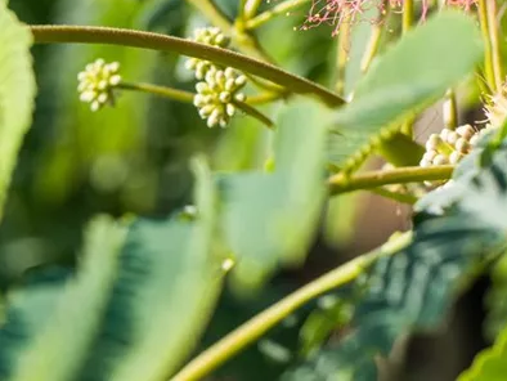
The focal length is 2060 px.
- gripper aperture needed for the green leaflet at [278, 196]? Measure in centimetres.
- Looks like 1.2 centimetres.
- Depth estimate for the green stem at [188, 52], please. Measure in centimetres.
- About 28.6 centimetres from the camera.
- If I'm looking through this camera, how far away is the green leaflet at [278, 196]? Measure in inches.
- Somewhere near 9.2 inches.
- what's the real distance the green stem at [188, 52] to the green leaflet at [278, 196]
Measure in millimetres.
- approx 54 millimetres
